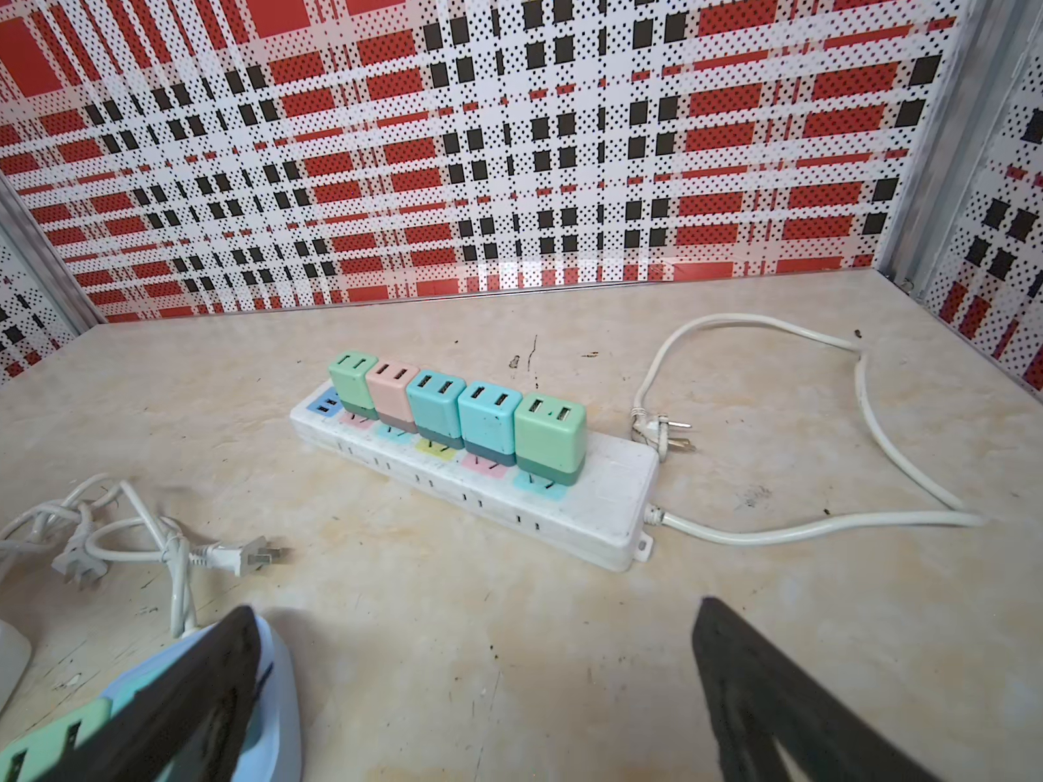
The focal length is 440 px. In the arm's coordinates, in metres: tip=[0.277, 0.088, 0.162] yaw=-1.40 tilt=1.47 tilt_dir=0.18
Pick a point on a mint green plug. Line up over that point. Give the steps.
Mint green plug: pixel (551, 421)
Spot straight below the gripper: below the image
Error right in the image ≈ 0.038 m
Error up in the image ≈ 0.155 m
Image right, in the arm's axes = (cos(yaw), sin(yaw)) = (cos(-1.40), sin(-1.40)) = (0.170, -0.985)
Image up, in the arm's axes = (-sin(yaw), cos(yaw)) = (0.985, 0.170)
Move = error right × image right + error up × image up = 0.038 × (0.170, -0.985) + 0.155 × (0.985, 0.170) = (0.159, -0.011) m
New position = tip + move = (0.277, 0.088) + (0.159, -0.011) = (0.436, 0.077) m
Distance to move = √(0.159² + (-0.011)²) = 0.159 m
Lined up before the move (within 0.02 m)? 0.159 ≥ 0.02, so no
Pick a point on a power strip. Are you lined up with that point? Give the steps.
Power strip: pixel (587, 517)
Spot straight below the gripper: below the image
Error right in the image ≈ 0.051 m
Error up in the image ≈ 0.126 m
Image right, in the arm's axes = (cos(yaw), sin(yaw)) = (cos(-1.40), sin(-1.40)) = (0.170, -0.985)
Image up, in the arm's axes = (-sin(yaw), cos(yaw)) = (0.985, 0.170)
Move = error right × image right + error up × image up = 0.051 × (0.170, -0.985) + 0.126 × (0.985, 0.170) = (0.133, -0.029) m
New position = tip + move = (0.277, 0.088) + (0.133, -0.029) = (0.410, 0.059) m
Distance to move = √(0.133² + (-0.029)²) = 0.136 m
Lined up (within 0.02 m)? 0.136 ≥ 0.02, so no
